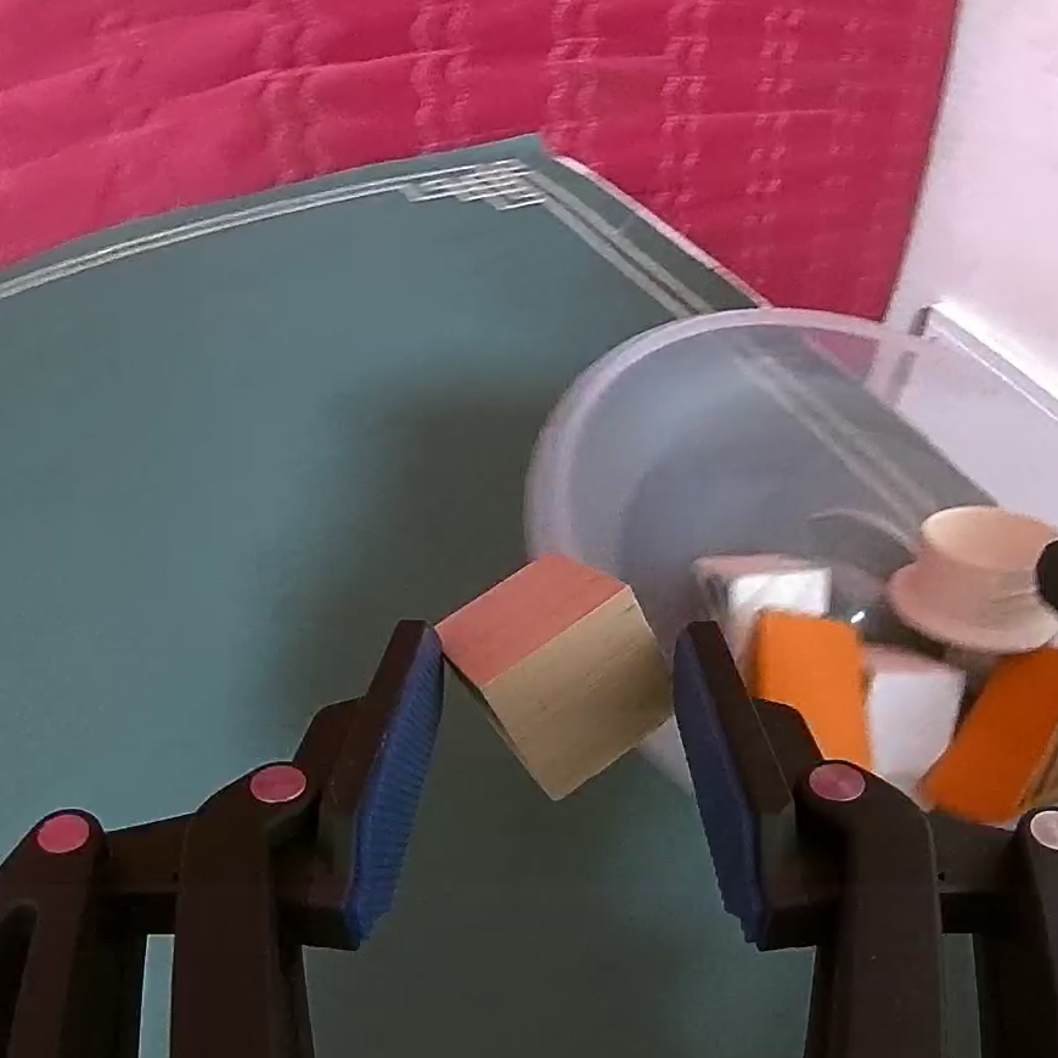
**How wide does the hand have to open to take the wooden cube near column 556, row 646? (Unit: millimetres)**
~30 millimetres

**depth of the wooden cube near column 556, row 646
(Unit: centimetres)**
~11.7 centimetres

